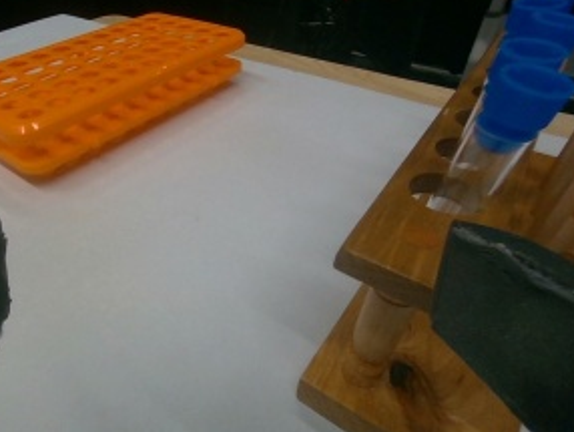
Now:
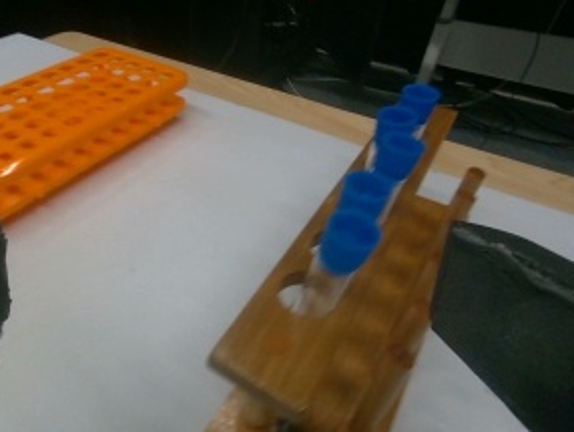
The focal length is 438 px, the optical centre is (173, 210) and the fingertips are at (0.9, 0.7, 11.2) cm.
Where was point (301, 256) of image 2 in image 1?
[427, 160]
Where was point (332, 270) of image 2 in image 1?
[501, 139]
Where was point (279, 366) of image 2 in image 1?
[431, 260]
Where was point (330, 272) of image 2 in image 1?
[493, 145]
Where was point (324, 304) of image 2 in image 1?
[476, 196]
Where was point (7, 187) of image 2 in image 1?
[60, 137]
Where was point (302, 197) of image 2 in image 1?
[378, 153]
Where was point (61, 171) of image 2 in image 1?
[115, 124]
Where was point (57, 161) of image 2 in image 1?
[110, 114]
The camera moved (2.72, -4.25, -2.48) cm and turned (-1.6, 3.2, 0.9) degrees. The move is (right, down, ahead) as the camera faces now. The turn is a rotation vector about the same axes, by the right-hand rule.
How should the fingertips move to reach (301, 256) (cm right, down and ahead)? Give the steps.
In image 1: (427, 160)
Lens distortion: small
Without the rotation = (427, 160) rotated by (1.6, -3.2, -0.9) degrees = (395, 146)
Disparity in y = 146 - 256 = -110 px
Pixels from centre = 146 - 210 = -64 px
Depth = (focal length * move down - pixels from centre * move ahead) / disparity = (438 * (-4.25) - (-64) * (-2.48)) / (-110) = (-1861.5 - 158.72) / (-110) = -2020.22 / (-110) = 18.4 cm
Right of the camera = (x - centre x) * depth / focal length = (301 - 173) * 18.4 / 438 = 5.4 cm
Down from the camera = (y - centre y) * depth / focal length = (256 - 210) * 18.4 / 438 = 1.9 cm
Offset = (right, down, depth) - fingertips = (5.4, 1.9, 18.4) - (0.9, 0.7, 11.2) = (4.5, 1.2, 7.2) cm
Would closing now pinch that exact spot? no
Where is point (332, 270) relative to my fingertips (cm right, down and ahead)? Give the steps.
In image 1: (501, 139)
Lens distortion: small
Without the rotation = (501, 139) rotated by (1.6, -3.2, -0.9) degrees = (465, 125)
Disparity in y = 125 - 270 = -145 px
Pixels from centre = 125 - 210 = -85 px
Depth = (focal length * move down - pixels from centre * move ahead) / disparity = (438 * (-4.25) - (-85) * (-2.48)) / (-145) = (-1861.5 - 210.8) / (-145) = -2072.3 / (-145) = 14.3 cm
Right of the camera = (x - centre x) * depth / focal length = (332 - 173) * 14.3 / 438 = 5.2 cm
Down from the camera = (y - centre y) * depth / focal length = (270 - 210) * 14.3 / 438 = 2.0 cm
Offset = (right, down, depth) - fingertips = (5.2, 2.0, 14.3) - (0.9, 0.7, 11.2) = (4.3, 1.3, 3.1) cm
Would closing now pinch that exact spot? no
